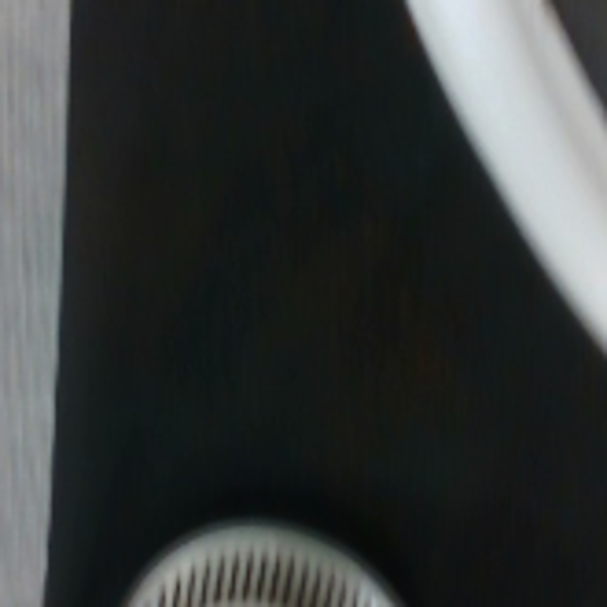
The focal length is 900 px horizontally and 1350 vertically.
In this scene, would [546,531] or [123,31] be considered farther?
[546,531]

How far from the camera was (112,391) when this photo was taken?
383 mm

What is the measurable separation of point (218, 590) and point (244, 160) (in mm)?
125

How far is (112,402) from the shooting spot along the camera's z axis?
1.264ft

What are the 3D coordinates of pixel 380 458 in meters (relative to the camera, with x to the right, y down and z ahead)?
(0.033, 0.044, 0.383)

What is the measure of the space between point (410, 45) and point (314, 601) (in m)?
0.159

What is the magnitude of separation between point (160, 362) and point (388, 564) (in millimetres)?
118

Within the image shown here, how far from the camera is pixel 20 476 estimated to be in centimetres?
40.3

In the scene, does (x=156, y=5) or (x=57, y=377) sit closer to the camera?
(x=156, y=5)

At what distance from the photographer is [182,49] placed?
0.331 meters

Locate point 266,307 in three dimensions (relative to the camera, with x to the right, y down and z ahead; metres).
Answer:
(-0.015, 0.001, 0.364)

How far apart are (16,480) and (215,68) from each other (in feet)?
0.535

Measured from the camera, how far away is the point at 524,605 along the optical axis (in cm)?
40.3

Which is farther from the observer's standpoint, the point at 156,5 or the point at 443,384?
the point at 443,384

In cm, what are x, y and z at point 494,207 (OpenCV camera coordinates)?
(7.2, -2.4, 34.3)

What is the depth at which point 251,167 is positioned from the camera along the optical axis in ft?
1.129

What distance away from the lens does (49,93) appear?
1.120 ft

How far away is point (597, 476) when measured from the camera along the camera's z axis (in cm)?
37.8

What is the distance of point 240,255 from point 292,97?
49 millimetres

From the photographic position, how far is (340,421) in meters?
0.379

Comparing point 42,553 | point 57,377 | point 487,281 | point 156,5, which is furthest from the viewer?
point 42,553

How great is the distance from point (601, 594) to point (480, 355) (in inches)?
3.86

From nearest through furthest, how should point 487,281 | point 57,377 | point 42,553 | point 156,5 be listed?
point 156,5 → point 487,281 → point 57,377 → point 42,553
